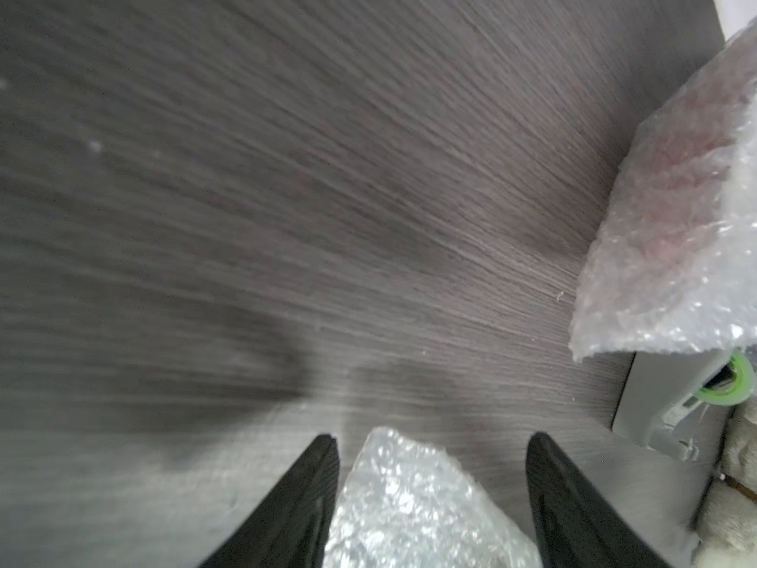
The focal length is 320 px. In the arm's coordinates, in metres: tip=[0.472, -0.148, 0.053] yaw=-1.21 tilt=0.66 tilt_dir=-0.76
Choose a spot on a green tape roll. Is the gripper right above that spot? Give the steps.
Green tape roll: at (732, 395)
Spot straight below the gripper: (376, 403)
Gap right in the image ≈ 0.239 m
Gap up in the image ≈ -0.052 m (measured in the arm's xy plane; from this camera angle, the point appears above the landing spot)
Image right, in the arm's axes = (cos(yaw), sin(yaw)) = (cos(-1.21), sin(-1.21)) = (0.353, -0.936)
Image up, in the arm's axes = (-sin(yaw), cos(yaw)) = (0.936, 0.353)
Move = gap right × image right + gap up × image up = 0.239 × (0.353, -0.936) + (-0.052) × (0.936, 0.353) = (0.036, -0.242) m
New position = tip + move = (0.472, -0.148) + (0.036, -0.242) = (0.508, -0.390) m
Distance to move = √(0.036² + (-0.242)²) = 0.245 m
Lined up (within 0.02 m)? 0.245 ≥ 0.02, so no
